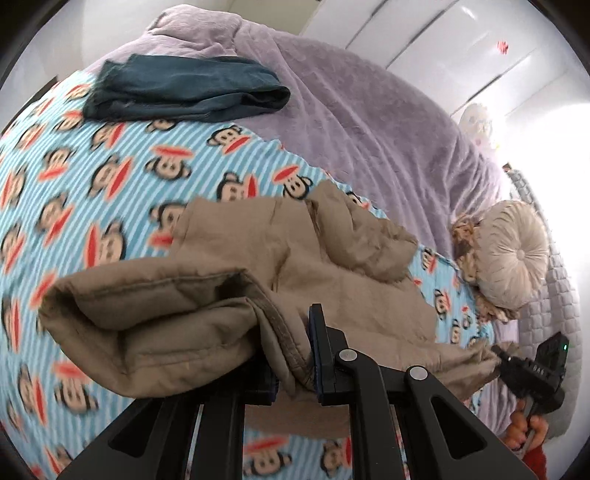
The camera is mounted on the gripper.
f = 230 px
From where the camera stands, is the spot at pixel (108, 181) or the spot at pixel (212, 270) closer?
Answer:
The spot at pixel (212, 270).
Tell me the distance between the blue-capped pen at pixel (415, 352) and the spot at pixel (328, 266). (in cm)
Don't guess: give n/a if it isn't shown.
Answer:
n/a
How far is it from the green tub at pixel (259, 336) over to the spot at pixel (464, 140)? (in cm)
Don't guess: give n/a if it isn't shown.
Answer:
n/a
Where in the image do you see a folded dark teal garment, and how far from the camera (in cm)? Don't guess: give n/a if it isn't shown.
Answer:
(184, 89), 33.5 cm
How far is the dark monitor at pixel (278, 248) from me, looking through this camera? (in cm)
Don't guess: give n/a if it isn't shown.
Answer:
n/a
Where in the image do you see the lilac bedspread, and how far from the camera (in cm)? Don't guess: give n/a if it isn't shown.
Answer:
(350, 111), 59.2 cm
